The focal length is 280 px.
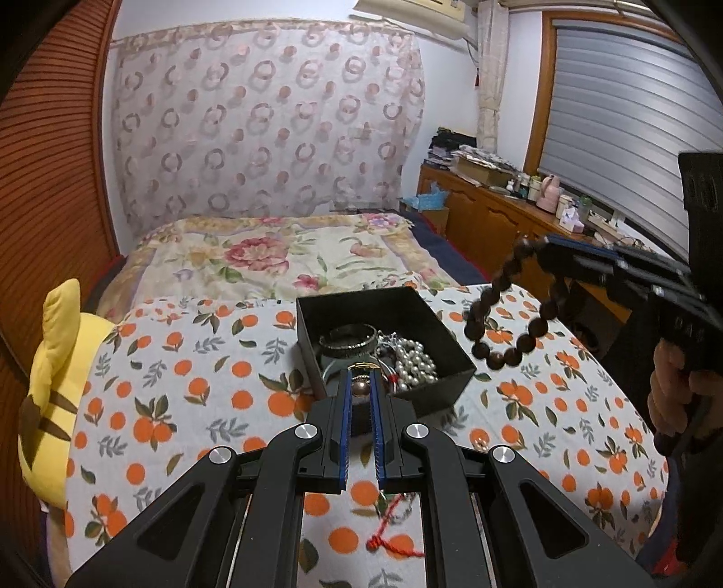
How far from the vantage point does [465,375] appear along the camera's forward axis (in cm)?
21.3

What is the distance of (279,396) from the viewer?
0.782 feet

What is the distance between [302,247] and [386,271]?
360mm

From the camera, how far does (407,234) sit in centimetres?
129.0

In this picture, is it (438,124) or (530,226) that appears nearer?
(530,226)

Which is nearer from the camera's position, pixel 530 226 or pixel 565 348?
pixel 565 348

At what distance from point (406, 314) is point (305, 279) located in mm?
643

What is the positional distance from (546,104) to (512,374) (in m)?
2.106

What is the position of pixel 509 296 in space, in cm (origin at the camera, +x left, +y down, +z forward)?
(-25.6, -2.0, 43.3)

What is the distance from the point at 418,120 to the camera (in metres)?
1.796

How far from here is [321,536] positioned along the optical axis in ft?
0.474

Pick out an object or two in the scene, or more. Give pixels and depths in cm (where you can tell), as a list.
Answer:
- metal bangle [350,339]
- yellow plush toy [54,385]
- orange-print cloth [190,371]: 24.0 cm
- dark wooden bead bracelet [502,312]
- black box [384,344]: 29.0 cm
- red cord [374,542]

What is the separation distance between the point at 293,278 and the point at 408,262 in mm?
448

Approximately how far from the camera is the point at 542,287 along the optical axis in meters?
1.261

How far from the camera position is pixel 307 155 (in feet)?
5.768

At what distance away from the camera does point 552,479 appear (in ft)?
0.594

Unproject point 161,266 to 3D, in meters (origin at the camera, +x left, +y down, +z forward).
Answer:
(0.716, -0.148, 0.803)

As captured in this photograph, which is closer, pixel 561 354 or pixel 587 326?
pixel 561 354
